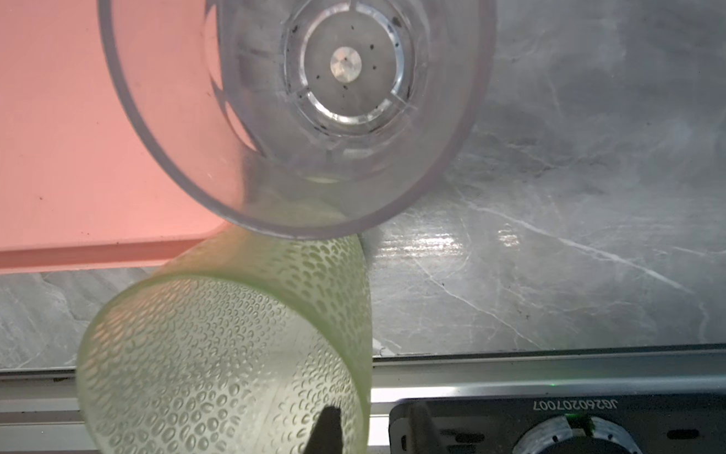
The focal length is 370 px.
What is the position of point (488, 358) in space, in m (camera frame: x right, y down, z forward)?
(0.069, 0.066, 0.200)

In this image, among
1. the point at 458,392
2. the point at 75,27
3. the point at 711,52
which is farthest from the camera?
the point at 458,392

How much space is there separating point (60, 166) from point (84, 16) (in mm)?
68

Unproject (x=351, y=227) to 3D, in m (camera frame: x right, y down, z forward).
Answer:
(-0.002, 0.000, 0.089)

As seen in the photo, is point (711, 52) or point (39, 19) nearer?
point (711, 52)

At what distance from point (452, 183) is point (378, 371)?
107 mm

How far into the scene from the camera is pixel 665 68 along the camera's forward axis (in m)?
0.147

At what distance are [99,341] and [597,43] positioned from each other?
0.201 meters

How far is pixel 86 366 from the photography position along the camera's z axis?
103 millimetres

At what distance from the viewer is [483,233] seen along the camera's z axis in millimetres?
178

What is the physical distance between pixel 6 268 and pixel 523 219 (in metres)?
0.262

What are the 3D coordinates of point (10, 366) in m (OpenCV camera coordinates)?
(-0.212, 0.079, 0.238)

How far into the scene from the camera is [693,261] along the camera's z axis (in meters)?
0.170

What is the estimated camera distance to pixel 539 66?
15.3 cm

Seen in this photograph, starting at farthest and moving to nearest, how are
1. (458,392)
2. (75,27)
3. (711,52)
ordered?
(458,392) → (75,27) → (711,52)

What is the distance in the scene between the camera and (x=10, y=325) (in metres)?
0.228

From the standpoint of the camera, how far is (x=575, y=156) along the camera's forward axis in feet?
0.532

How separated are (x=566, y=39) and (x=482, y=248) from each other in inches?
3.63

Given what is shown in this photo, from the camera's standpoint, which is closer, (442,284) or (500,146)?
(500,146)

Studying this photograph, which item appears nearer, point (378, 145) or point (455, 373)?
point (378, 145)

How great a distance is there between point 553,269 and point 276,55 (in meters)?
0.161

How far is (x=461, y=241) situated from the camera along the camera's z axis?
181 mm

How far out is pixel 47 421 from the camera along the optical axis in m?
0.249
